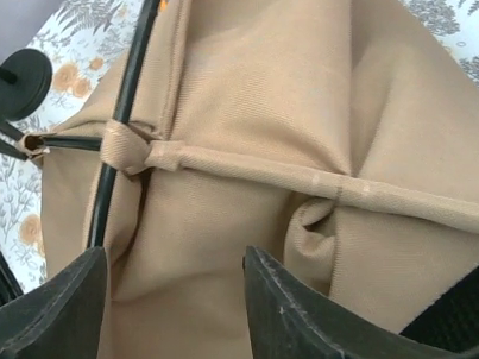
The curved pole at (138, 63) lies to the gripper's left.
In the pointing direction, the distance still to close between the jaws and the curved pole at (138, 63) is 67 mm.
